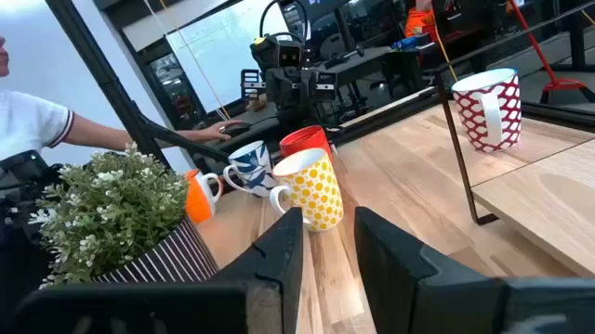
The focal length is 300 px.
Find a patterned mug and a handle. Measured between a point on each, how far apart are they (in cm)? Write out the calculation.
Patterned mug: at (304, 175), depth ≈ 41.0 cm
Handle: at (490, 105), depth ≈ 40.6 cm
Gap in the image plane ≈ 27.0 cm
Depth gap = 41.0 - 40.6 = 0.4 cm
Straight-line distance = √(gap in the image plane² + depth gap²) = √(27.0² + 0.4²) = 27.0 cm
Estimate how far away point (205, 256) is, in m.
0.410
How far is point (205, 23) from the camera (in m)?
2.509
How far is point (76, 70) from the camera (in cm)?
196.6
